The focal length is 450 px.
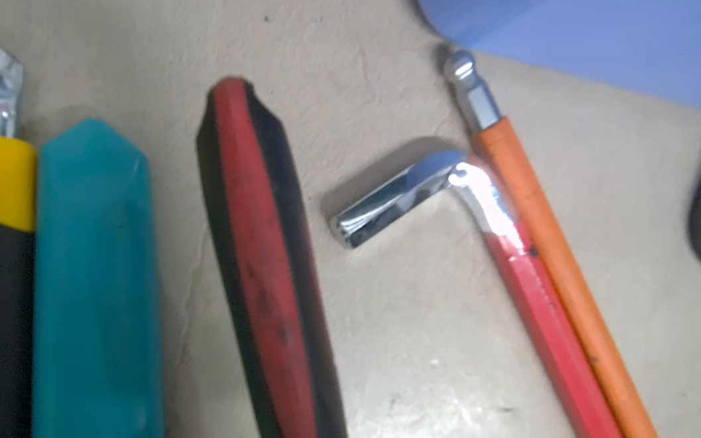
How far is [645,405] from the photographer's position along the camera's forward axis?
0.165 m

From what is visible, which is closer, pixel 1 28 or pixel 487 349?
pixel 1 28

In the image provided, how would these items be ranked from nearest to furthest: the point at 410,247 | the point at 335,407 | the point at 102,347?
the point at 335,407 < the point at 102,347 < the point at 410,247

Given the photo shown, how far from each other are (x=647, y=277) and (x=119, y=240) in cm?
17.1

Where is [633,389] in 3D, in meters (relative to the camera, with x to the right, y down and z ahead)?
(0.091, 0.052, 0.150)

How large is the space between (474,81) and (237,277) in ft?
0.314

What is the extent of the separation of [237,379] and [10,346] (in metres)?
0.054

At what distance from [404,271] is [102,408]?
3.40 inches

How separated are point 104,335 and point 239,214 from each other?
0.191 ft

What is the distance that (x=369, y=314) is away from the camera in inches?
5.16

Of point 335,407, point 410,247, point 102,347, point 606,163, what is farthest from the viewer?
point 606,163

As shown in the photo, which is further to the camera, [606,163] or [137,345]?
[606,163]

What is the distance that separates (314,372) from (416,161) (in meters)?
0.081

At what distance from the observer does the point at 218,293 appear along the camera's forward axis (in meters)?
0.117

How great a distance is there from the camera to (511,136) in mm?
135

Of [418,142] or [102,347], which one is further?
[418,142]

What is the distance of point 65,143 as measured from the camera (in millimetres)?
99

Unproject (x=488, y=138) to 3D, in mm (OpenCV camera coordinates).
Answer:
(39, -21, 134)

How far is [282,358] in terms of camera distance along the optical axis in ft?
0.218

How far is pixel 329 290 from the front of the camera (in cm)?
12.7

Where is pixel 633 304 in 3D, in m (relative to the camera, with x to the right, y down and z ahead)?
(0.097, 0.028, 0.162)

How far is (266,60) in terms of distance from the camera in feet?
0.398

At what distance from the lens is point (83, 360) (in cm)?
9.6
